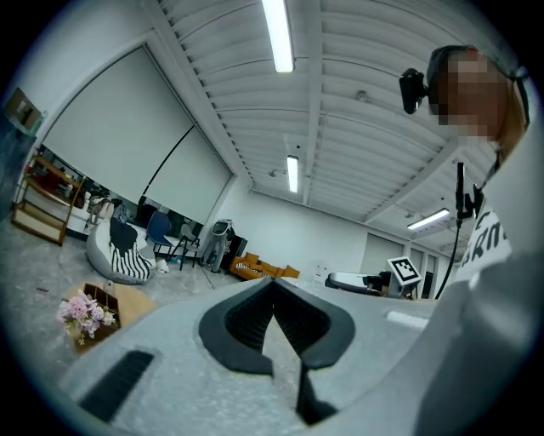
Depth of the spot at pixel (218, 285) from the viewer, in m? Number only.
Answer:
2.19
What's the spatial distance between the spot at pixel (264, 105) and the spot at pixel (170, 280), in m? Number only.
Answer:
3.02
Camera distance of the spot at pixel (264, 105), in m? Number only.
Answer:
1.63
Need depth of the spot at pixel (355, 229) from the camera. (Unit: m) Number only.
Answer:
3.53
